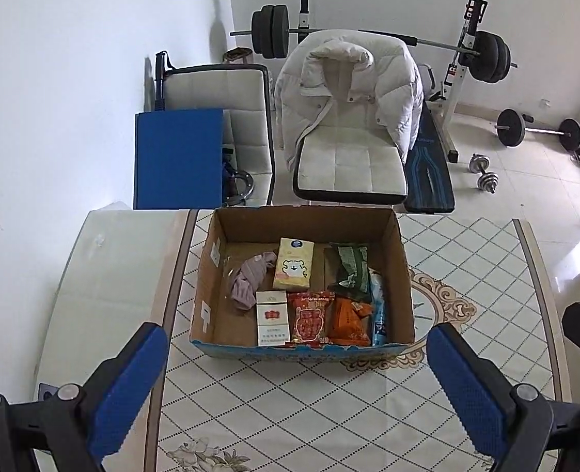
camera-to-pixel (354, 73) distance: 111 cm
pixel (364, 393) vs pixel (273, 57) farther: pixel (273, 57)
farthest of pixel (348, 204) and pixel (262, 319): pixel (348, 204)
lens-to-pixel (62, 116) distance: 58 cm
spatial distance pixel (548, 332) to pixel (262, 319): 63 cm
